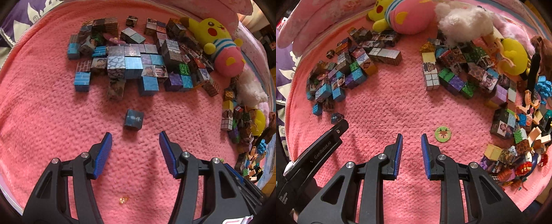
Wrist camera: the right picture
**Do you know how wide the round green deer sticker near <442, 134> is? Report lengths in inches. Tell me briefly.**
Around 0.9 in across.

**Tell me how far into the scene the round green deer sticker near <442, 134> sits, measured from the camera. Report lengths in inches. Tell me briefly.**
Roughly 5.9 in from the viewpoint.

